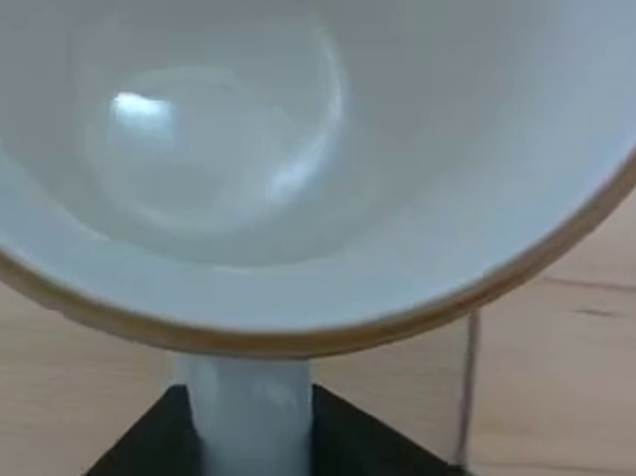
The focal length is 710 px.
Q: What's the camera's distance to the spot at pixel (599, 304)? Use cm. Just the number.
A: 25.2
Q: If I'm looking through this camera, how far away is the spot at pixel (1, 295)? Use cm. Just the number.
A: 21.8
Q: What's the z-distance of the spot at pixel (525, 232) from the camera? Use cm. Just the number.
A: 8.8
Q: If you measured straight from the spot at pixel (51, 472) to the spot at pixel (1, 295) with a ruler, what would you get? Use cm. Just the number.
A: 6.1
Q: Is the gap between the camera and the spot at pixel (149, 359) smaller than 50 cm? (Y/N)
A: Y
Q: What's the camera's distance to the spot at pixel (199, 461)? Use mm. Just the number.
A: 86
